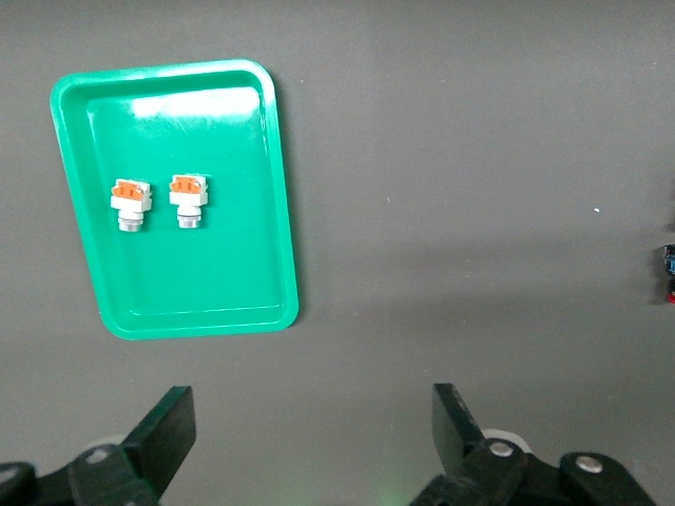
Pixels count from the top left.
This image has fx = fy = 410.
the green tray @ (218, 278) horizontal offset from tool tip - 15.5 cm left
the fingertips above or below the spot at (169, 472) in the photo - above
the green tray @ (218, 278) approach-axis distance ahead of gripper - 38.7 cm
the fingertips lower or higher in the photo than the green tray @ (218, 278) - lower
